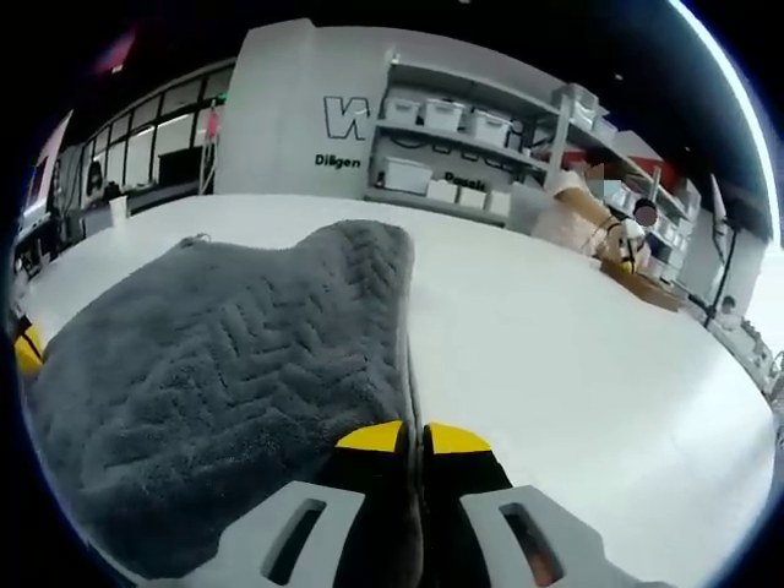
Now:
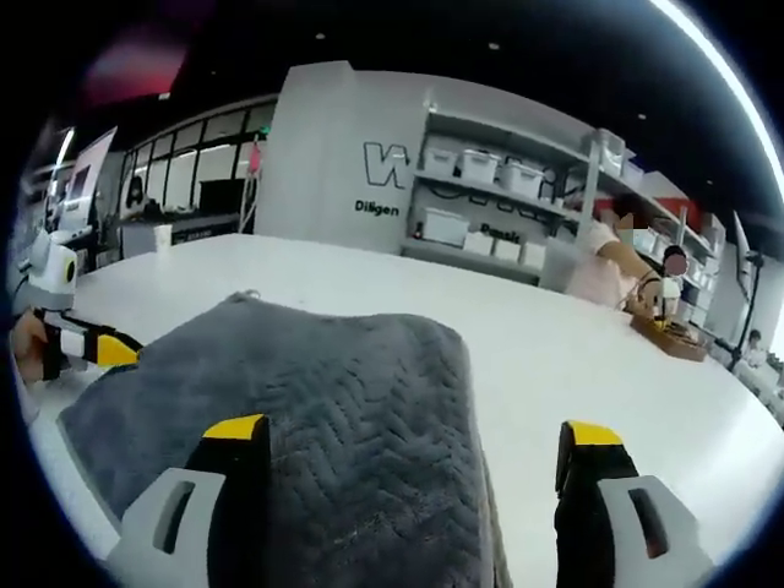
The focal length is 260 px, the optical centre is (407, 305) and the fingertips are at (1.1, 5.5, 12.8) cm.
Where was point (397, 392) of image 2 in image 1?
[315, 298]
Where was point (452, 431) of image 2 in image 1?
[373, 344]
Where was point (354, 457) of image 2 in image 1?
[249, 369]
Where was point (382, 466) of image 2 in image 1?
[281, 380]
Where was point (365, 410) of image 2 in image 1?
[272, 316]
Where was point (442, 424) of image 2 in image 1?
[363, 336]
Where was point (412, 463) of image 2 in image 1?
[316, 378]
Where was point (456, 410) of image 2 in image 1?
[382, 322]
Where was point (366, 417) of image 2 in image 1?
[273, 324]
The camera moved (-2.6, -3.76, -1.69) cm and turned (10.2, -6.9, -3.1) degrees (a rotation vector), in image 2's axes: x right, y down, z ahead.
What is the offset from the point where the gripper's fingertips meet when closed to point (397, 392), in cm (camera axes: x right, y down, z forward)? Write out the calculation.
Match in image 1: (315, 298)
Lens distortion: too large to triangulate
Depth by eye: about 20.1 cm
Right of the camera: about -0.8 cm
Down from the camera: about 7.0 cm
Offset = (right, down, depth) - fingertips = (-0.8, 7.0, 20.1) - (1.1, 5.5, 12.8) = (-1.9, 1.5, 7.3) cm
If I closed now, would that point be between the fingertips? no
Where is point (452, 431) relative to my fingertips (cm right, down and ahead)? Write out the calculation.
Match in image 1: (373, 344)
Lens distortion: too large to triangulate
Depth by eye: about 17.1 cm
Right of the camera: about 3.3 cm
Down from the camera: about 9.2 cm
Offset = (right, down, depth) - fingertips = (3.3, 9.2, 17.1) - (1.1, 5.5, 12.8) = (2.2, 3.7, 4.3) cm
If I closed now, would that point be between the fingertips? no
